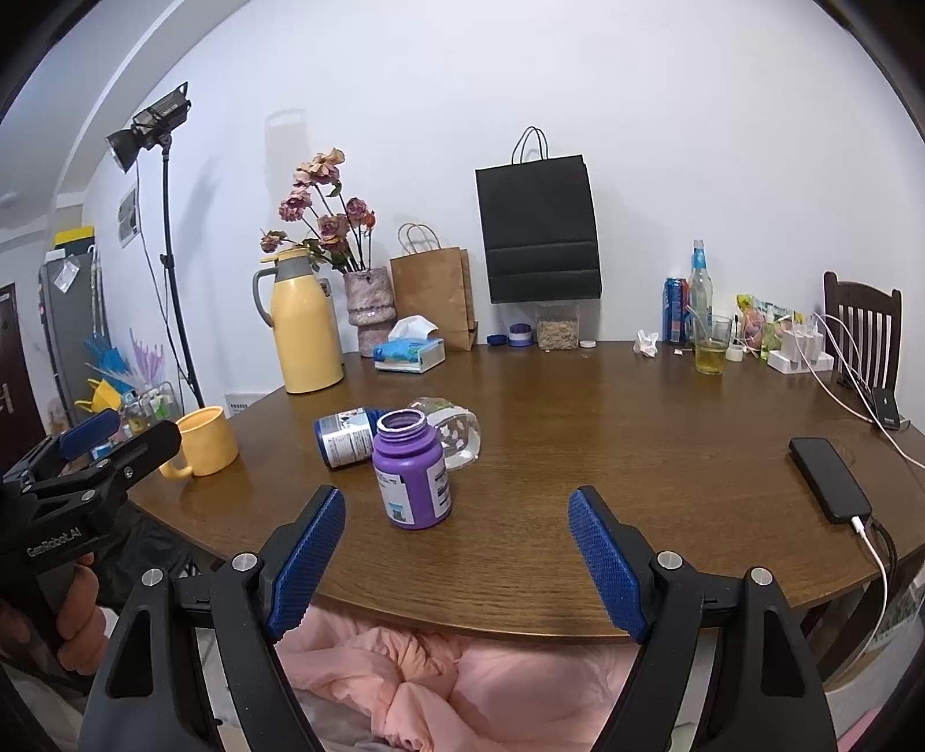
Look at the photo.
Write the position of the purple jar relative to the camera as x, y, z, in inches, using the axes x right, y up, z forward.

(-1.5, -2.4, 11.1)

